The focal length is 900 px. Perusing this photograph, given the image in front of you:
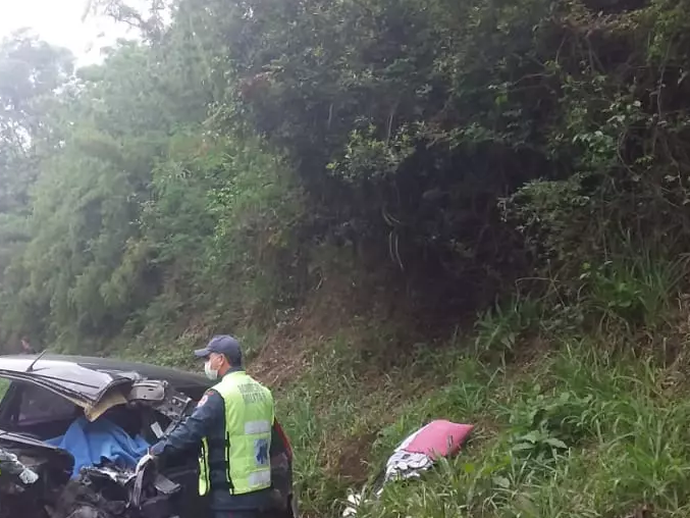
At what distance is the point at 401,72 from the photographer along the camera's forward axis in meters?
7.11

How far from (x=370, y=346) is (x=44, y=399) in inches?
137

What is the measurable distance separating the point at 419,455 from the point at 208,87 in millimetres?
6802

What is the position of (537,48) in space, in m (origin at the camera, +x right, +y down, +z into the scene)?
(1.35, -1.50, 6.63)

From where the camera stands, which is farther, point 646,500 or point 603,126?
point 603,126

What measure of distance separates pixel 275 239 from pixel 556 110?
354 cm

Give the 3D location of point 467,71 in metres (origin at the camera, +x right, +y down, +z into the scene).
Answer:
(0.88, -1.36, 6.72)

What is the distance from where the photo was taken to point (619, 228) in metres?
6.36

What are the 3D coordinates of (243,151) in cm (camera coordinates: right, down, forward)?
(-111, -117, 973)

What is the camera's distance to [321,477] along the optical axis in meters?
6.63

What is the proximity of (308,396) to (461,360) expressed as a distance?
179 centimetres

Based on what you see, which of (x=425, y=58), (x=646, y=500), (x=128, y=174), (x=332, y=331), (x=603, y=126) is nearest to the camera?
(x=646, y=500)

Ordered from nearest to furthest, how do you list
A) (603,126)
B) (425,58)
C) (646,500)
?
(646,500), (603,126), (425,58)

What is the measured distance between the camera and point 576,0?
6.32 m

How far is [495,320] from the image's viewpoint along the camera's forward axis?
23.4ft

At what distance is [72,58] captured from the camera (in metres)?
31.0

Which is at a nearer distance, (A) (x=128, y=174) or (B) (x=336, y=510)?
(B) (x=336, y=510)

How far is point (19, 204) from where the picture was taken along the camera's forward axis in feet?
75.6

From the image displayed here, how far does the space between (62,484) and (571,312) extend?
3631mm

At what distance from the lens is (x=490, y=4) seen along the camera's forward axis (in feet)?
21.6

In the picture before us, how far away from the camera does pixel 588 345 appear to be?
6.13 meters

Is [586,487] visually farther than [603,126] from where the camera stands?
No

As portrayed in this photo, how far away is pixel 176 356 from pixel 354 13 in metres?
6.69
